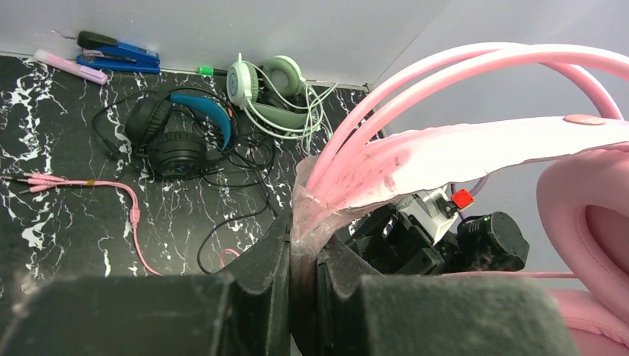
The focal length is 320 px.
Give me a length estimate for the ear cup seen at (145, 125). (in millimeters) Along its longest axis, the ear cup seen at (145, 125) measures 94 mm.
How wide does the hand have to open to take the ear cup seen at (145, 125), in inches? To grasp the ear cup seen at (145, 125), the gripper must open about 2.4 in.
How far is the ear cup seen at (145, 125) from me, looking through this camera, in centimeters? The ear cup seen at (145, 125) is at a depth of 55.1 cm.
